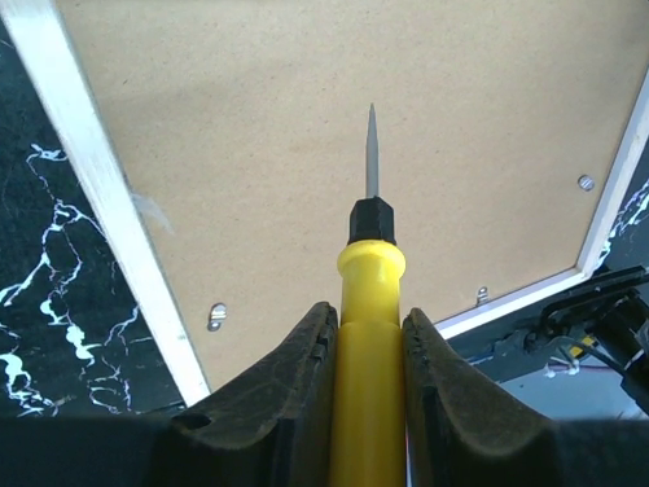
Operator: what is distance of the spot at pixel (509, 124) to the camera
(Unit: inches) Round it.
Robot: 12
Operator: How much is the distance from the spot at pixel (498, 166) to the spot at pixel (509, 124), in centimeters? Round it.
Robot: 3
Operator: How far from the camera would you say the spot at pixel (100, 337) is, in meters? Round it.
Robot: 0.32
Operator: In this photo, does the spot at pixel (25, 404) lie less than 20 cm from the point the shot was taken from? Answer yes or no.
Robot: no
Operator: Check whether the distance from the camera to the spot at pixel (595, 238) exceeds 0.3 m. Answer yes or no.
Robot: yes
